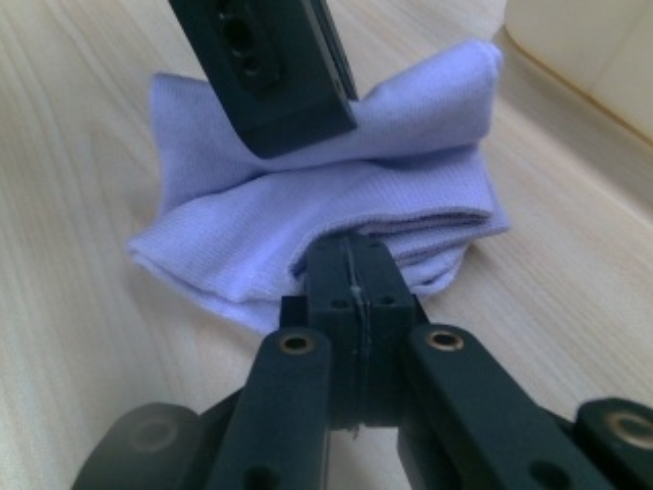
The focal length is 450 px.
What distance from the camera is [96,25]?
18.4cm

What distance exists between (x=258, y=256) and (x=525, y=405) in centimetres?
6.3

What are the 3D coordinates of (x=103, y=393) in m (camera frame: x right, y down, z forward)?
(-0.057, 0.038, 0.109)

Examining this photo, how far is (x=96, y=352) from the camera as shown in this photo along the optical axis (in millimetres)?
114

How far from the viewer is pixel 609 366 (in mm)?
119

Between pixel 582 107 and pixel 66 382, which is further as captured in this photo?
pixel 582 107

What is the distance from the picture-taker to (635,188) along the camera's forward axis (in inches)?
5.91

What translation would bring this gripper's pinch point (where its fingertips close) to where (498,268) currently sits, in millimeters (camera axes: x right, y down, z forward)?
(48, 0, 20)

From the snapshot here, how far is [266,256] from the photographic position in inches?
3.93

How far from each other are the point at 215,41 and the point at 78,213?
8.4 centimetres

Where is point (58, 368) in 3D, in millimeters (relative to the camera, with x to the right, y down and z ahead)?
(-70, 32, 112)

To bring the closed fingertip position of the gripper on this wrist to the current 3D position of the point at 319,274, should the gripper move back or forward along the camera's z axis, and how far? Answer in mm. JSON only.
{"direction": "back", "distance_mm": 32}

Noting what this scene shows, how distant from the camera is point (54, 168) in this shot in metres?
0.144

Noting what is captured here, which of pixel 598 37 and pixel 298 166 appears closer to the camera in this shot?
pixel 298 166

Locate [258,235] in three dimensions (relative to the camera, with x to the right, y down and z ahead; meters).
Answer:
(-0.016, -0.002, 0.100)

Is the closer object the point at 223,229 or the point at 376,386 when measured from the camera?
the point at 376,386

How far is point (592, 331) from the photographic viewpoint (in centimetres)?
12.4

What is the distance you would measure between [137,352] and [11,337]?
3.5 centimetres

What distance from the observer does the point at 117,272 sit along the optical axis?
0.126 metres

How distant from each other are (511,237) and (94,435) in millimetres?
127

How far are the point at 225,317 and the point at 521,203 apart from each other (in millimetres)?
99

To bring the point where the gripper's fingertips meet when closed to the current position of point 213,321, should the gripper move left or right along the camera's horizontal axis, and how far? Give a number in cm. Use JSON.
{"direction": "left", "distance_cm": 3.4}

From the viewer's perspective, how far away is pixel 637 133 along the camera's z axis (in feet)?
0.527

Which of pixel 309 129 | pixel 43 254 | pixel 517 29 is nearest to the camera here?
pixel 309 129

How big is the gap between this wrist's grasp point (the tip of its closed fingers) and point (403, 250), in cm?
1.9

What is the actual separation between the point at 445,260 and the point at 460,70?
0.143 ft

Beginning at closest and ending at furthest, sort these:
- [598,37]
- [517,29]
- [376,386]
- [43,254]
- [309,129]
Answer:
1. [376,386]
2. [309,129]
3. [43,254]
4. [598,37]
5. [517,29]
